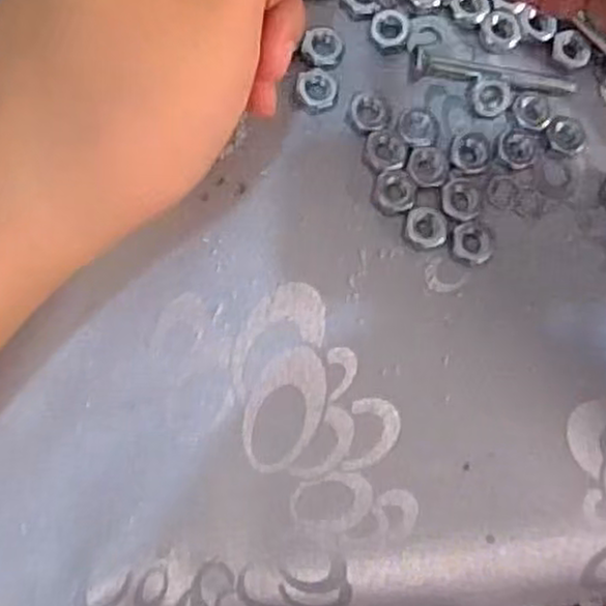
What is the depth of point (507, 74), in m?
0.25
